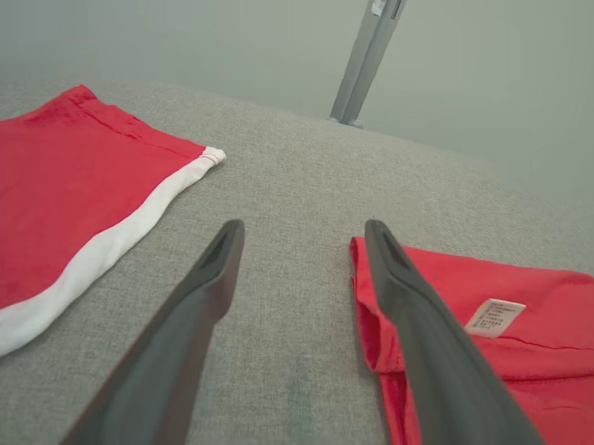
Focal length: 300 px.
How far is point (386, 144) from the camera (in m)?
0.387
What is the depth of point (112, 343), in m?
0.145
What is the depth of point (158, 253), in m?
0.184
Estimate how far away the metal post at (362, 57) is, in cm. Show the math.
Real size ≈ 7.0 cm
Edges: (350, 53), (380, 64)
Size in pixels = √((380 − 350)² + (64 − 53)²) = 32 px
Distance = focal length × real size ÷ size in pixels = 300 × 7.0 ÷ 32 = 65.6 cm
